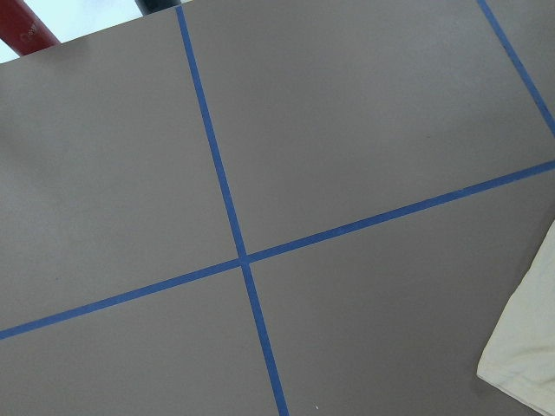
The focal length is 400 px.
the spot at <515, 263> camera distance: 442 mm
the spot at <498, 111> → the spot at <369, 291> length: 275 mm
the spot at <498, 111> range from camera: 495 mm
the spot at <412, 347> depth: 428 mm
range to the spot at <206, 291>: 468 mm
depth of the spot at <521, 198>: 462 mm
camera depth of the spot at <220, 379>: 438 mm
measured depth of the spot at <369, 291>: 449 mm
